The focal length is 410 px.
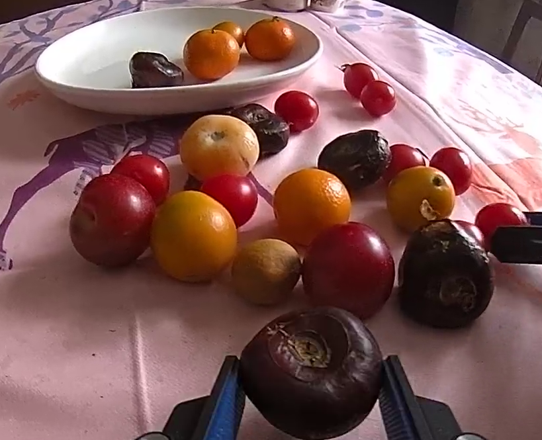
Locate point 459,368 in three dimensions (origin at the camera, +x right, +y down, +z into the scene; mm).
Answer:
(76, 59, 144)

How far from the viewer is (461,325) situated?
15.8cm

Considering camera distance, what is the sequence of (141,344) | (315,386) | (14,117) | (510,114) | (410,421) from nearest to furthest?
1. (410,421)
2. (315,386)
3. (141,344)
4. (14,117)
5. (510,114)

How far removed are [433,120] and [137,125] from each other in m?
0.235

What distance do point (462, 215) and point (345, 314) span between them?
146 millimetres

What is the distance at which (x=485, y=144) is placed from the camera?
305 millimetres

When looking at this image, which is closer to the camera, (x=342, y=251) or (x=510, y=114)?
(x=342, y=251)

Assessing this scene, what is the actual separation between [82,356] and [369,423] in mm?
114

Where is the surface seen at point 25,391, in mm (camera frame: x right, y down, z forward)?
(-99, 63, 129)

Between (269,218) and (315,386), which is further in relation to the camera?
(269,218)

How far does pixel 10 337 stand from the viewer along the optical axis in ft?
0.482

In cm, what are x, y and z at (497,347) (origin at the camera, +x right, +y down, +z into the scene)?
(9.9, 5.4, 15.2)

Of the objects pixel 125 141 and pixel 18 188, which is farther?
pixel 125 141

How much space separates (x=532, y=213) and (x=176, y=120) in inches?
9.64

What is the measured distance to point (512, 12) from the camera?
1263mm

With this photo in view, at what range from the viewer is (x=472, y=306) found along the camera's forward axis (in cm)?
15.3

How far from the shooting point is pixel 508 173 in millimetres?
275

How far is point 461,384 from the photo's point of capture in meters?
0.138

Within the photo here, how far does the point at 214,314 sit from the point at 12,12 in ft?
4.303

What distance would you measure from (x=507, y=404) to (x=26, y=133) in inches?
13.67

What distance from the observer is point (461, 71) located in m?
0.433

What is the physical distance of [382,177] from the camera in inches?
9.35

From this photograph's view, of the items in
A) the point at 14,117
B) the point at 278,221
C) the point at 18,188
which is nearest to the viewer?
the point at 278,221
